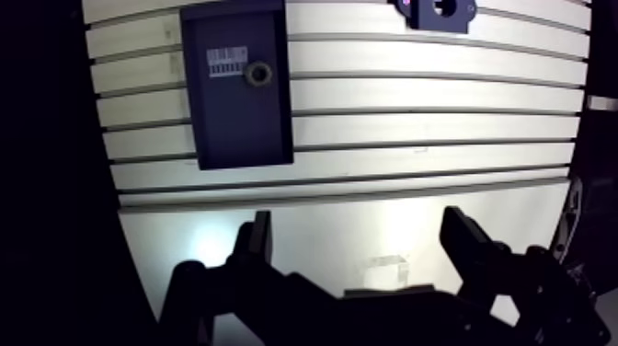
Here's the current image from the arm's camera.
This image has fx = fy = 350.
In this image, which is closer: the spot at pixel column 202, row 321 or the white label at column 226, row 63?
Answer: spot at pixel column 202, row 321
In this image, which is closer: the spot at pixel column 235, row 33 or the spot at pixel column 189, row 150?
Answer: spot at pixel column 235, row 33
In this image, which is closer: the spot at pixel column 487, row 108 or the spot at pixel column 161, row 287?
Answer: spot at pixel column 487, row 108
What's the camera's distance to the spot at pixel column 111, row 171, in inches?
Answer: 18.8
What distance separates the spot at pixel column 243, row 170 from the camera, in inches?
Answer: 19.3
